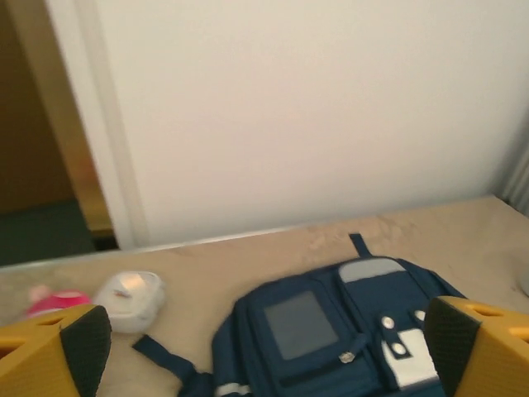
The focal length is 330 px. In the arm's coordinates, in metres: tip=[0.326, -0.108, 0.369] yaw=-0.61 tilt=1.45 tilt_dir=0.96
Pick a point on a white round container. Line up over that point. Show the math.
White round container: at (131, 299)
Going straight down, the gripper lands: below the image
Gap right in the image ≈ -0.187 m
Gap up in the image ≈ 0.251 m
Image right, in the arm's axes = (cos(yaw), sin(yaw)) = (cos(-0.61), sin(-0.61)) = (0.820, -0.573)
Image up, in the arm's axes = (-sin(yaw), cos(yaw)) = (0.573, 0.820)
Move = gap right * image right + gap up * image up = -0.187 * (0.820, -0.573) + 0.251 * (0.573, 0.820) = (-0.010, 0.313) m
New position = tip + move = (0.326, -0.108) + (-0.010, 0.313) = (0.316, 0.205) m
Length of the move = sqrt((-0.010)^2 + 0.313^2) = 0.313 m
Lined up before moving (within 0.02 m)? 0.313 >= 0.02, so no
